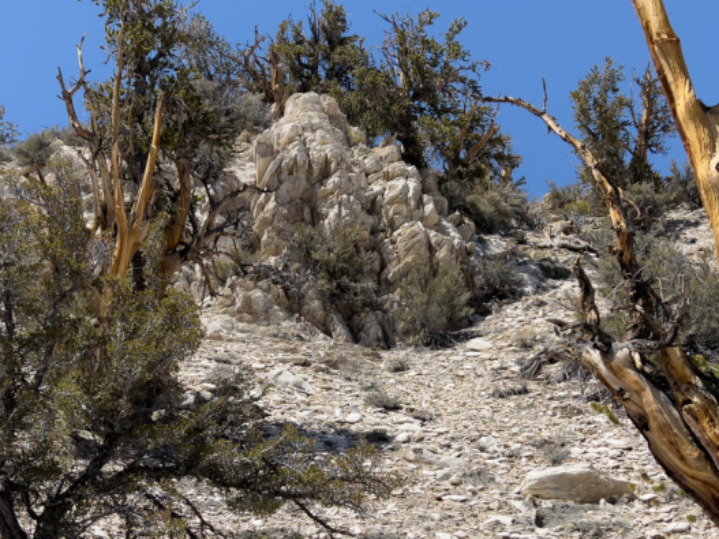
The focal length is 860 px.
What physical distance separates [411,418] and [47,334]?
6895 millimetres

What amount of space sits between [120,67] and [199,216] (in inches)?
290

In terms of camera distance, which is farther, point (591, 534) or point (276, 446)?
point (591, 534)

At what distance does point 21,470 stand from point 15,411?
427 millimetres

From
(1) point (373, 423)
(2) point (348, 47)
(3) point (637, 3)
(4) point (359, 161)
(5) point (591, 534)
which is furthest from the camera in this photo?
(2) point (348, 47)

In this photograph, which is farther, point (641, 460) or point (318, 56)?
point (318, 56)

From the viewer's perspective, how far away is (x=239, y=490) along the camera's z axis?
22.1 ft

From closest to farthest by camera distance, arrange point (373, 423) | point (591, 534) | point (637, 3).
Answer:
point (637, 3), point (591, 534), point (373, 423)

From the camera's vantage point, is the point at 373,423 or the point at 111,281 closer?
the point at 111,281

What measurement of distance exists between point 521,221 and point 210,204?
11.9 metres

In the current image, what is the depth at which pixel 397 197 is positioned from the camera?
19.1 meters

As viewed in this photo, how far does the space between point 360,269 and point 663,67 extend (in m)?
11.7

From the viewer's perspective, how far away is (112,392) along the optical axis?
6.42 meters

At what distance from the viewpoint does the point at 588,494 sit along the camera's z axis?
31.6ft

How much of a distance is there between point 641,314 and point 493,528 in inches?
154

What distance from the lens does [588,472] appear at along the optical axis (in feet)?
31.7

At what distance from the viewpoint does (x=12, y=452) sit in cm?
580

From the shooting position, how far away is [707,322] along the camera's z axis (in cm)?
1315

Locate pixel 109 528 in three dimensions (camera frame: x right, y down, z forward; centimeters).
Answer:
(-227, 236, 766)

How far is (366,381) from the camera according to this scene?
558 inches

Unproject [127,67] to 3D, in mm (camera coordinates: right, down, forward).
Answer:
(-3701, -3214, 13622)

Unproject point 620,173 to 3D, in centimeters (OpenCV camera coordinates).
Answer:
(684, -251, 2314)

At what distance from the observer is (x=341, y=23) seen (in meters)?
25.9
